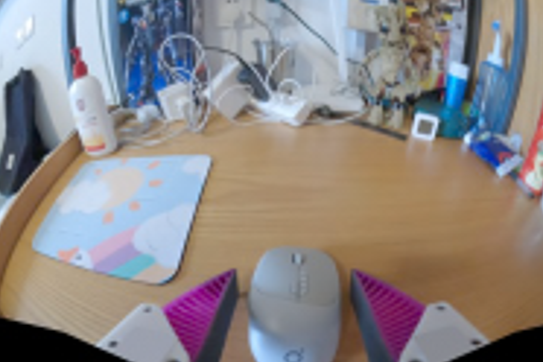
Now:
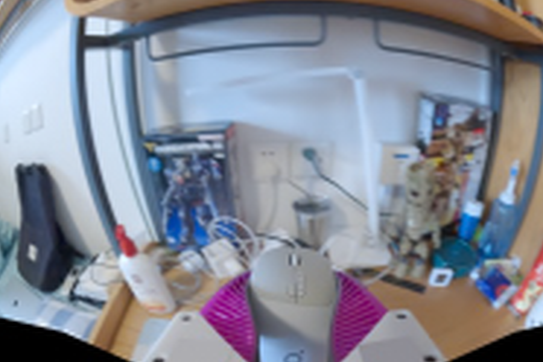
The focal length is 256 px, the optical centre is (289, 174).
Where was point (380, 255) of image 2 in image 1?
[353, 102]
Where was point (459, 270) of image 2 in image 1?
[448, 128]
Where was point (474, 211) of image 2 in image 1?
[460, 73]
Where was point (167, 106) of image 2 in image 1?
out of view
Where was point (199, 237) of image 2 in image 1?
[158, 86]
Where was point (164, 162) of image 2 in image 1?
[133, 11]
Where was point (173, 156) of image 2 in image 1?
[141, 4]
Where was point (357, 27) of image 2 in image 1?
out of view
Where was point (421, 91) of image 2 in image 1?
out of view
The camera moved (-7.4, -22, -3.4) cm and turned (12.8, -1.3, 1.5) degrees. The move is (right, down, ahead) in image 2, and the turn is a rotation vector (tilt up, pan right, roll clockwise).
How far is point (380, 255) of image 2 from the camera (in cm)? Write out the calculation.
In image 1: (353, 102)
Lens distortion: too large to triangulate
Depth by eye ≈ 53.7 cm
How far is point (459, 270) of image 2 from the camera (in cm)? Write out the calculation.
In image 1: (448, 128)
Lens distortion: too large to triangulate
Depth by eye ≈ 44.4 cm
